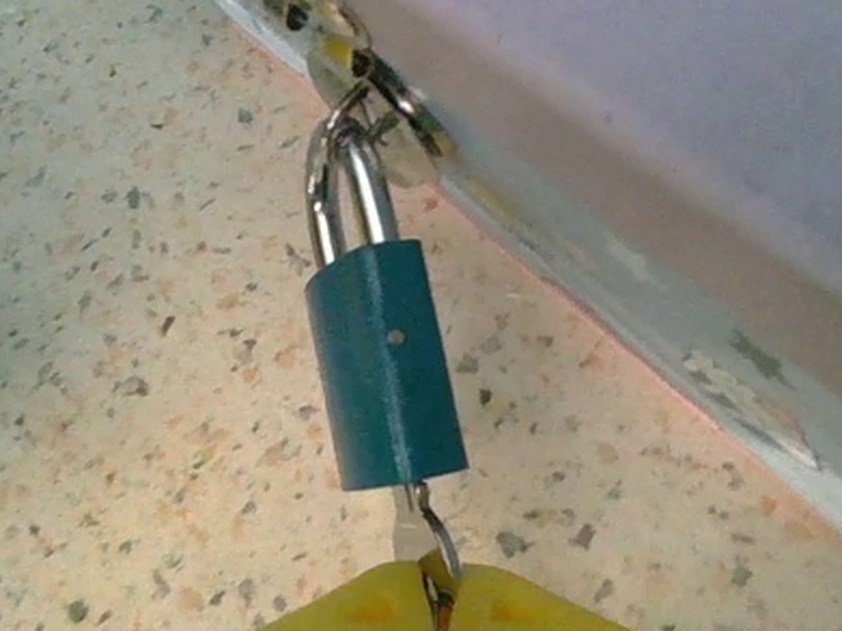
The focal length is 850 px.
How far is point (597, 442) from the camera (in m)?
0.116
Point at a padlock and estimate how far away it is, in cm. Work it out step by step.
Pixel: (377, 341)
Endpoints: (331, 110), (406, 486)
Size in the image = sqrt((406 - 331)^2 + (486 - 110)^2) = 383 px
Actual size: about 4.0 cm
Depth = focal length * actual size / size in the image = 850 * 4.0 / 383 = 8.9 cm
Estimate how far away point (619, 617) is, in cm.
10.7
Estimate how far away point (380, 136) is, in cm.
9.4
